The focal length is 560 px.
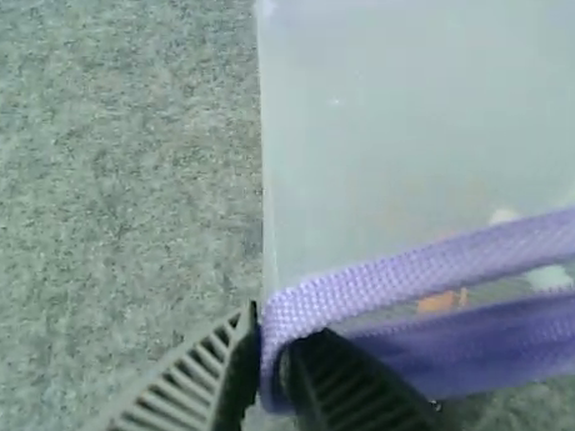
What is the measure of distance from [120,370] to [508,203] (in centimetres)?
14.6

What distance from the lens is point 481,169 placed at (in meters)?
0.205

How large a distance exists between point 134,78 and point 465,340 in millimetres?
185

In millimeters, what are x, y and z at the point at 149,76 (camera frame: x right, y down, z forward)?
(-62, -63, 260)

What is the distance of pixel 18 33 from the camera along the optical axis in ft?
0.917

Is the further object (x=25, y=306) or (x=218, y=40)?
(x=218, y=40)

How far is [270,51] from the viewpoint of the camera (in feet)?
0.848

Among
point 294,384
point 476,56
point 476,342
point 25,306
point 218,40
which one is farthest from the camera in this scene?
point 218,40

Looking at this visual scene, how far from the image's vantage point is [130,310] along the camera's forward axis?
8.09 inches

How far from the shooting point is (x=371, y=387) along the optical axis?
0.100 metres

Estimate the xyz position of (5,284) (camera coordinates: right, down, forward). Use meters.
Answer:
(-0.105, 0.026, 0.214)

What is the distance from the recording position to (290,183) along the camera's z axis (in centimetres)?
21.3

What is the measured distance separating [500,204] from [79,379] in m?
0.157

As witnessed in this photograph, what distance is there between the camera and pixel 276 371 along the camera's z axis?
12.0cm

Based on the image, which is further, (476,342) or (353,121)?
(353,121)

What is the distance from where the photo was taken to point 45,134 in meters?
0.248

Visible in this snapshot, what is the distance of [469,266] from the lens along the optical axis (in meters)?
0.109

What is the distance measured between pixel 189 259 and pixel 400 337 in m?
0.090

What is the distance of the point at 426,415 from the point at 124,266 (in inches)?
5.90

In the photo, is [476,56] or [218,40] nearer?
[476,56]

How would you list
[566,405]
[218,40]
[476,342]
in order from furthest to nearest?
[218,40]
[566,405]
[476,342]

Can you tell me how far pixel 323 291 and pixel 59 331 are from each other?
13.2cm

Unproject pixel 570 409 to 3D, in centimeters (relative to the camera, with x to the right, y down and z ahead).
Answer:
(9.0, 6.2, 17.7)
